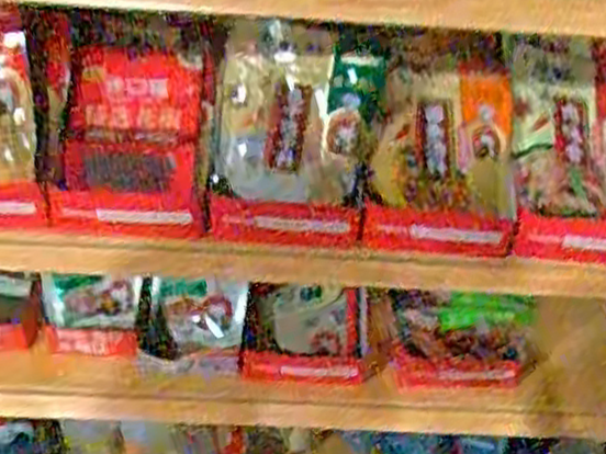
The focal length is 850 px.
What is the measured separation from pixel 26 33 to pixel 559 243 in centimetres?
57.9

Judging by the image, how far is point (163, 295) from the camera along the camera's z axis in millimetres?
1049

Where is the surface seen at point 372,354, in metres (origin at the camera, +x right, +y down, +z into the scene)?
(0.084, 0.155, 1.023)

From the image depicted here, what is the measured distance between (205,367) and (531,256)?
425mm

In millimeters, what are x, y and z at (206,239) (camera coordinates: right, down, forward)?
(-100, 13, 884)

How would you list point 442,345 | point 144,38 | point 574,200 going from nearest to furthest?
point 144,38 < point 574,200 < point 442,345

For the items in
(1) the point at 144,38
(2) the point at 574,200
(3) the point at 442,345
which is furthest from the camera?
(3) the point at 442,345

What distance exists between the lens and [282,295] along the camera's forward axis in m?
1.027

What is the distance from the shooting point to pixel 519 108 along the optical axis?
0.950m

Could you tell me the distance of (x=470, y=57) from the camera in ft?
3.091

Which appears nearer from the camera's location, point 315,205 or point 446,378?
point 315,205

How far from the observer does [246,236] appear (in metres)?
0.889

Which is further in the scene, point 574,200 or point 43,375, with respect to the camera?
point 43,375

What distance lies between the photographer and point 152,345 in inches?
42.17

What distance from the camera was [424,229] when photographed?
2.910 ft

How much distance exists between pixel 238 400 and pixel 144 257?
0.271 metres

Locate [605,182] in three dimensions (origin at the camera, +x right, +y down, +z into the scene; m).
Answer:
(0.331, -0.049, 0.926)

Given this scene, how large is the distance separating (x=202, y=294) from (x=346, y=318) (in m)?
0.186

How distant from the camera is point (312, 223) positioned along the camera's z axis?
0.885m

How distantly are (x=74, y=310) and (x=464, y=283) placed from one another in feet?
1.594

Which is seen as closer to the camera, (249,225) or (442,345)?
(249,225)

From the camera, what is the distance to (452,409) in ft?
3.574

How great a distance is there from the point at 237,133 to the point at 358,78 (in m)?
0.142
